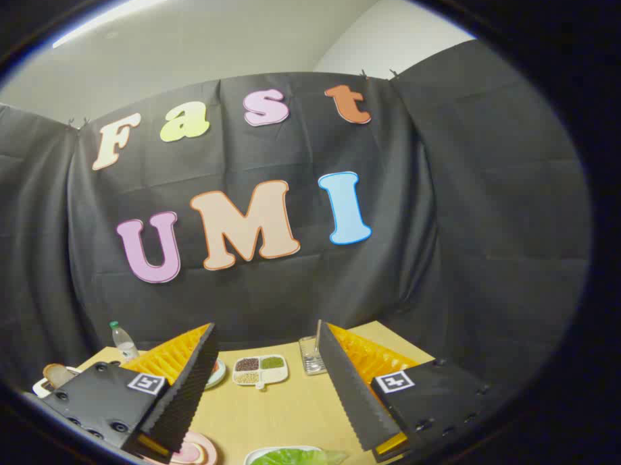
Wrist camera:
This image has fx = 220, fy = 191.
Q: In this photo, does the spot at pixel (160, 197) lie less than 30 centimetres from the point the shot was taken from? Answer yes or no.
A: no
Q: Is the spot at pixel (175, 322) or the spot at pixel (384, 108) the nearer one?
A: the spot at pixel (175, 322)
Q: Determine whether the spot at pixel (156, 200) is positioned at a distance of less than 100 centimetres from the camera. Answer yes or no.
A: yes
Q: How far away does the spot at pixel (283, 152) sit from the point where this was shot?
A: 79.9 centimetres
